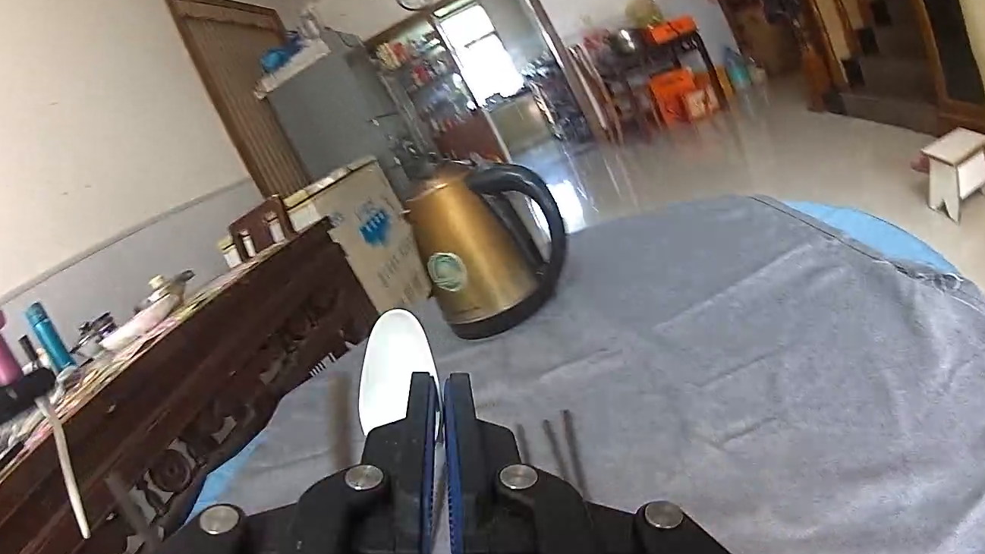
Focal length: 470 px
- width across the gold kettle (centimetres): 18.3
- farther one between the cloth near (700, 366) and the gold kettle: gold kettle
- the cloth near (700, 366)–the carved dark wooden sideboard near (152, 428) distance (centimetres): 62.1
